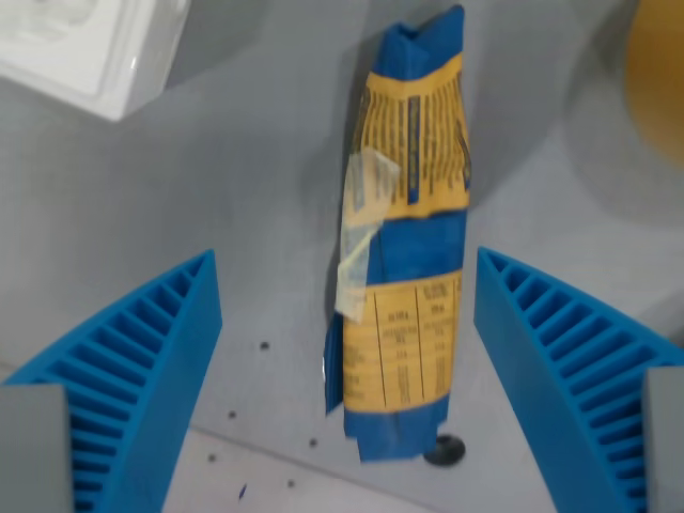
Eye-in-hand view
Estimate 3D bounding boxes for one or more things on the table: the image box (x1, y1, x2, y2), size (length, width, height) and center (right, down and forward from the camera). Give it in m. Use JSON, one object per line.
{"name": "blue and yellow packet", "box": [325, 6, 470, 461], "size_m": [0.150, 0.044, 0.036], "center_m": [0.018, 0.001, 0.214]}

